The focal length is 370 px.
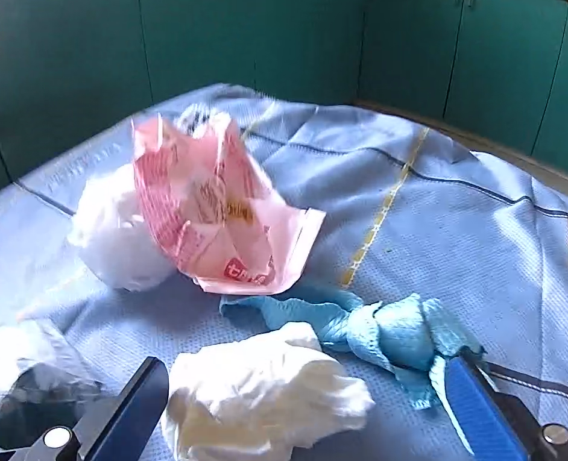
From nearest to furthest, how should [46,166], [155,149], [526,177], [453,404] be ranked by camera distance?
1. [453,404]
2. [155,149]
3. [526,177]
4. [46,166]

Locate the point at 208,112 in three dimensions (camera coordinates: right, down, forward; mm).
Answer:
(-59, -92, 275)

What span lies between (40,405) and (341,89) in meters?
1.556

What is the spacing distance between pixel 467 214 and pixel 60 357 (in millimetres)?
270

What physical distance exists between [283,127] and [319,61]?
42.36 inches

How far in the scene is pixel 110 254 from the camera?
0.172 metres

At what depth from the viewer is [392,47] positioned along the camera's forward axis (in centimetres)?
140.3

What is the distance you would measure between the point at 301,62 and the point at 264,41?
0.747 ft

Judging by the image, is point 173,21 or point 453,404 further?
point 173,21

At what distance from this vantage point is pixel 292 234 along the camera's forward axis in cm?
17.9

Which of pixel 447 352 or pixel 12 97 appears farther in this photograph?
pixel 12 97

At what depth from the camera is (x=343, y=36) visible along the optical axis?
1.321 metres

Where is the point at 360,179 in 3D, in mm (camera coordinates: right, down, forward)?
(58, -39, 276)

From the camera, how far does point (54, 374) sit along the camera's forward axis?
0.398 feet

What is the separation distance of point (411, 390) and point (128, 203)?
161mm

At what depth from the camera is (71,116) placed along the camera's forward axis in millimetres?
613

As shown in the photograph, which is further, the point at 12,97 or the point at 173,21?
the point at 173,21

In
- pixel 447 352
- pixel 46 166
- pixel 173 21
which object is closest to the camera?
pixel 447 352

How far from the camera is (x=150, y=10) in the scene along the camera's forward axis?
2.144ft

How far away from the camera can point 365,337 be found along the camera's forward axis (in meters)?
0.149

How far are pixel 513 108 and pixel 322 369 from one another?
60.55 inches

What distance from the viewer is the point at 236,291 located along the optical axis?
0.154m

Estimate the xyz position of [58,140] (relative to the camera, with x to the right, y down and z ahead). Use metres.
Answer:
(-0.437, -0.181, 0.608)
